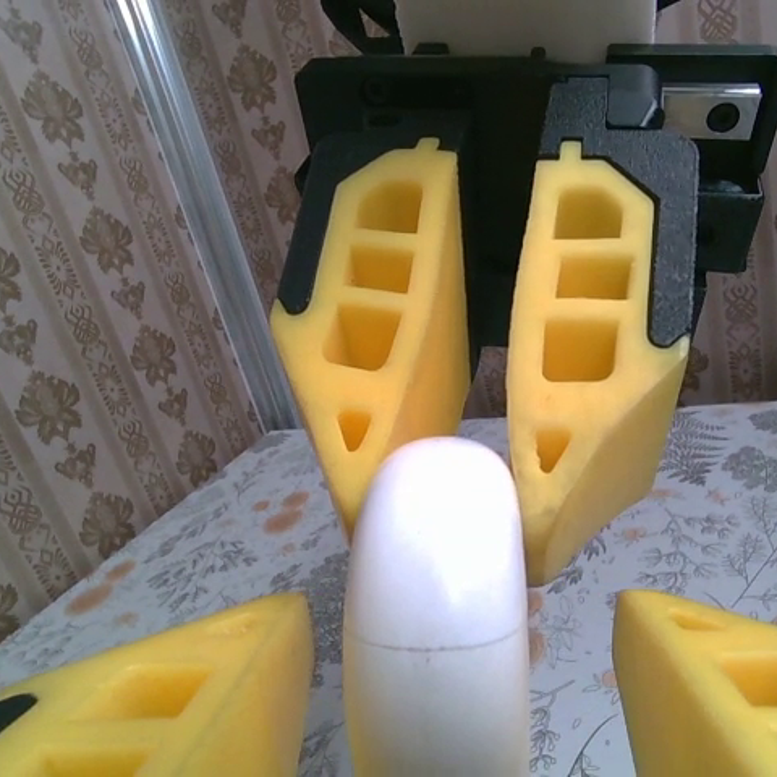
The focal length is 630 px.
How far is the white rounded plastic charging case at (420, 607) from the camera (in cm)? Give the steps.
True size ≈ 2.0 cm
Edge pixels: (345, 607), (526, 607)
Apparent size = 526 - 345 = 181 px
Depth = focal length × true size / apparent size = 630 × 2.0 / 181 = 7.0 cm
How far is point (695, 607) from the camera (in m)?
0.083
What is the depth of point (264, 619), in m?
0.081
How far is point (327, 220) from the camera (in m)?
0.105
